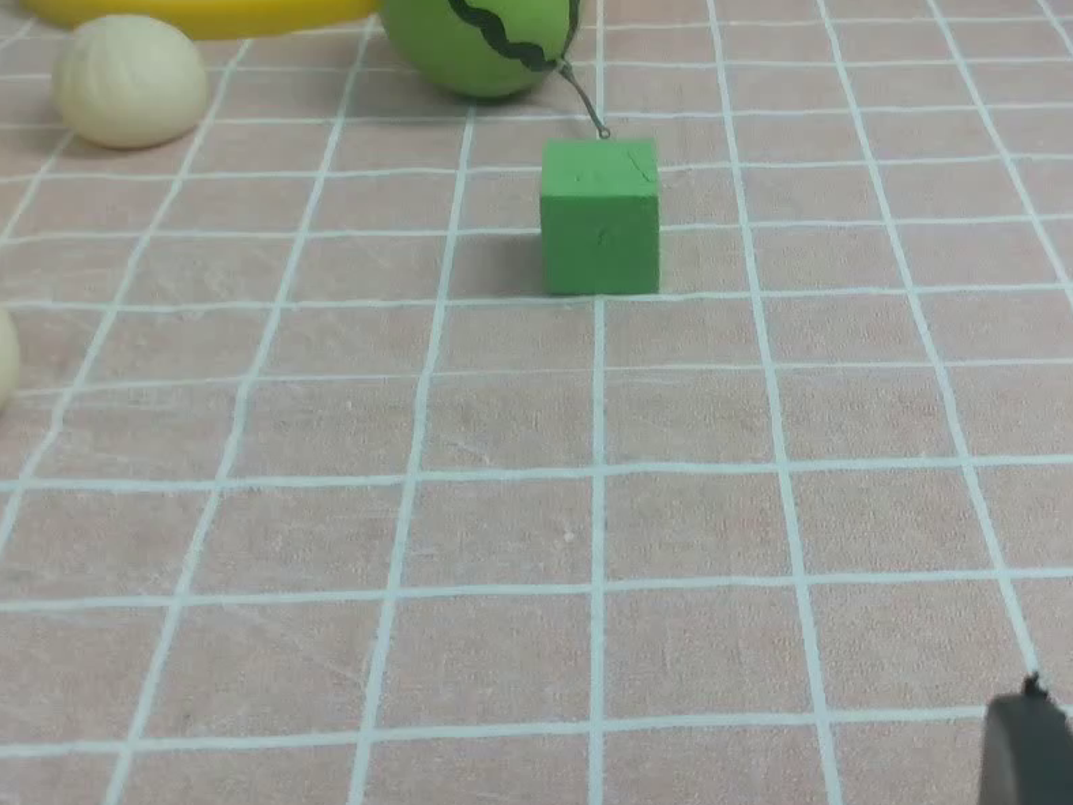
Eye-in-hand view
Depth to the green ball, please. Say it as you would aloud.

forty-three centimetres

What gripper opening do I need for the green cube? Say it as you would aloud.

three centimetres

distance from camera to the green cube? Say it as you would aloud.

thirty-seven centimetres

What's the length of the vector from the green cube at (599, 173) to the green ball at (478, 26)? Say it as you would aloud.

eleven centimetres

